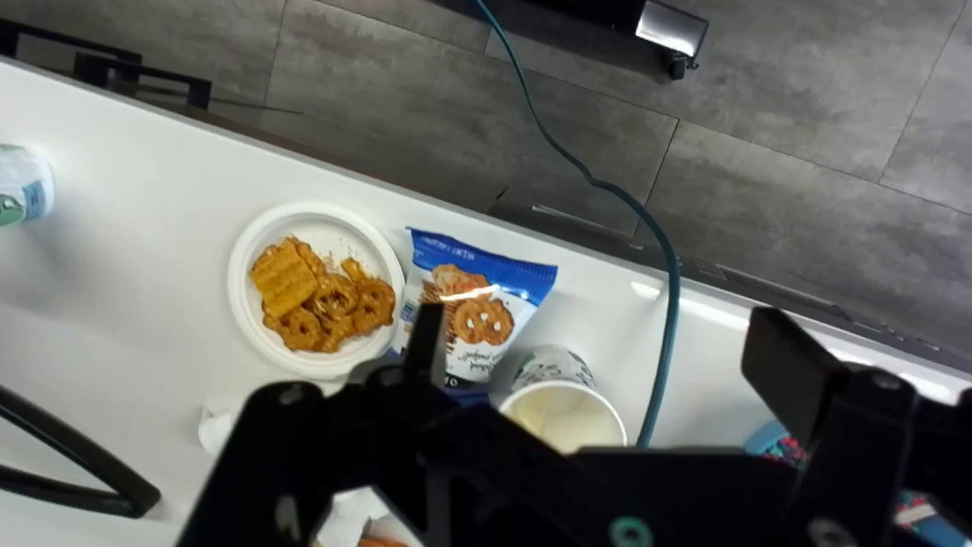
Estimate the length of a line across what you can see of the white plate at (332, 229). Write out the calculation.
Actual size ≈ 14.8 cm
Edges: (278, 365), (350, 212)
Apparent size = √((350 - 278)² + (365 - 212)²) = 169 px
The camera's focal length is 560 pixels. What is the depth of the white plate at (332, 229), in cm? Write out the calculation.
Distance from the camera = focal length × actual size / apparent size = 560 × 14.8 / 169 = 49.0 cm
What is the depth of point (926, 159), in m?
1.31
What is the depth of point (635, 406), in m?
0.49
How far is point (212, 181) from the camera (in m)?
0.48
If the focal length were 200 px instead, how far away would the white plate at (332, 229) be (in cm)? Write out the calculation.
Distance from the camera = focal length × actual size / apparent size = 200 × 14.8 / 169 = 17.5 cm
